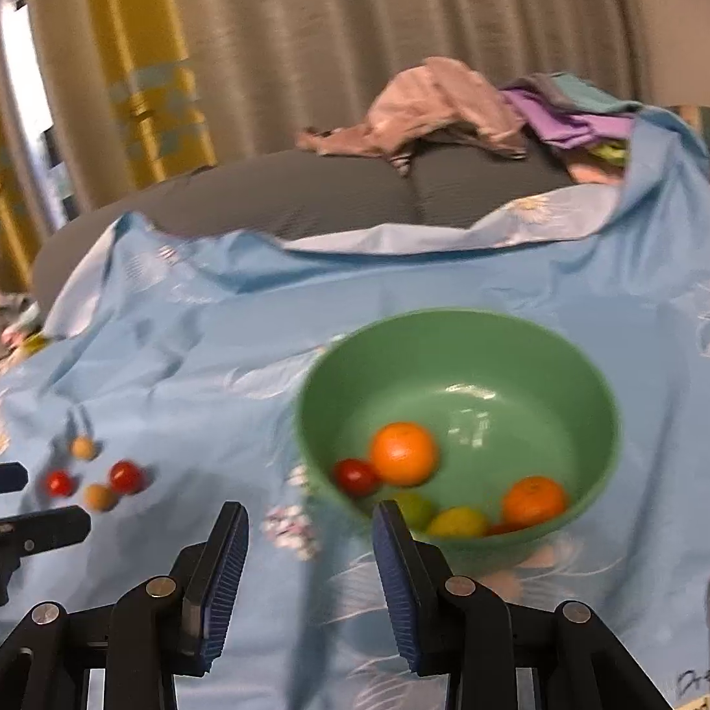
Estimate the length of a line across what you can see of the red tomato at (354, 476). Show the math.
Physical size ≈ 3.0 cm
Edge pixels: (342, 460), (368, 495)
Size in the image = √((368 − 342)² + (495 − 460)²) = 44 px
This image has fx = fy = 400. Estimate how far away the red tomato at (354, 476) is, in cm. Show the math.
Distance from the camera = focal length × physical size ÷ size in the image = 400 × 3.0 ÷ 44 = 27.3 cm
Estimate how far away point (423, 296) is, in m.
0.47
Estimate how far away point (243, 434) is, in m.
0.35
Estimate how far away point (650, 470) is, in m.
0.22
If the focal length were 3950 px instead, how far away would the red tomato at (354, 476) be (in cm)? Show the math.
Distance from the camera = focal length × physical size ÷ size in the image = 3950 × 3.0 ÷ 44 = 269.3 cm
